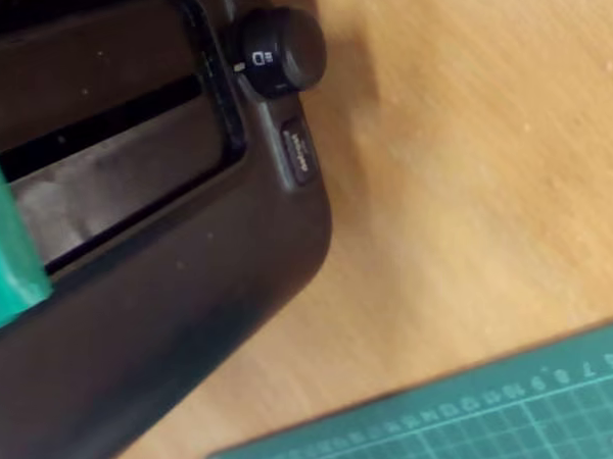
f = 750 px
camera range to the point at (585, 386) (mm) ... 380
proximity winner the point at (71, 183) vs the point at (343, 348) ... point at (71, 183)
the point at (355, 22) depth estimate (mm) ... 367
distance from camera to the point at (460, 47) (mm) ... 344
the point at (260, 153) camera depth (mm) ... 322
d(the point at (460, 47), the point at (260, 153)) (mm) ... 106
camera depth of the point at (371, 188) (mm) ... 404
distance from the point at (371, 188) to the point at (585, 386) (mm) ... 152
